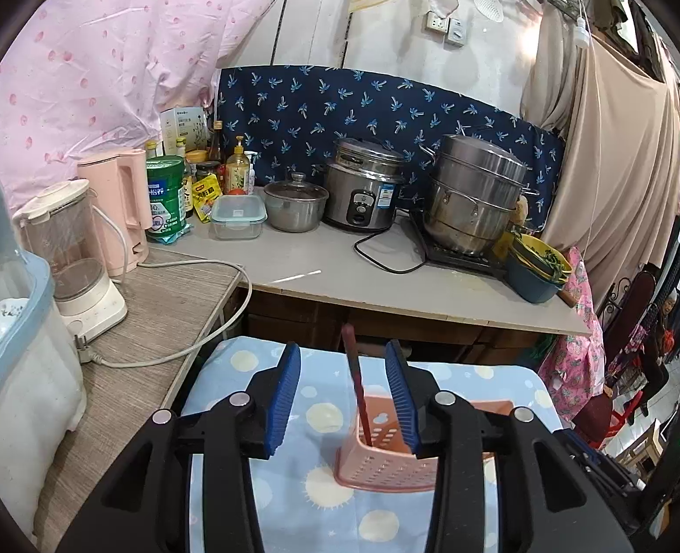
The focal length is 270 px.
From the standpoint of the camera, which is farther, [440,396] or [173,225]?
[173,225]

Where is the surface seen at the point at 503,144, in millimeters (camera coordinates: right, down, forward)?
(662, -533, 852)

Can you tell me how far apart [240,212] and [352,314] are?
397mm

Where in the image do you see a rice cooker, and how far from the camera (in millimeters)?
[363,189], 732 millimeters

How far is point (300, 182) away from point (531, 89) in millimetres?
1110

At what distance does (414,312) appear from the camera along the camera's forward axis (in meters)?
0.558

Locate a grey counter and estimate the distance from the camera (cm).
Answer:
(341, 273), 62.6 cm

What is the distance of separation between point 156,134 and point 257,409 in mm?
923

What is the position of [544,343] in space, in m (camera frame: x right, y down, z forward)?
(0.765, 0.250, 0.777)

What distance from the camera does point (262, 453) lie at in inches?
2.46

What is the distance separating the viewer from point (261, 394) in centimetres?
8.0

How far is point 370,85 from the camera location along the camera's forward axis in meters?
0.785

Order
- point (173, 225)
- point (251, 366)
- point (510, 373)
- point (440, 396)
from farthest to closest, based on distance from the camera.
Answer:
1. point (173, 225)
2. point (510, 373)
3. point (251, 366)
4. point (440, 396)

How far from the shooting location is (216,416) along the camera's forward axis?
0.067 meters

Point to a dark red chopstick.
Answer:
(356, 378)

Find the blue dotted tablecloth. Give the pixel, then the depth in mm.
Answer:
[323, 418], 357 mm

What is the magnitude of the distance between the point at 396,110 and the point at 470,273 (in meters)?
0.623

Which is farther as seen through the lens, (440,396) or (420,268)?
(420,268)

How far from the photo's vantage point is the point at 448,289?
64.9 cm

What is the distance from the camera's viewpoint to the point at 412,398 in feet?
0.258

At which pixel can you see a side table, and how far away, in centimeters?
(165, 308), 38.9 centimeters

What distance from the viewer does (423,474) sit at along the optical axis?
0.229 m

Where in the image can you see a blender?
[73, 259]
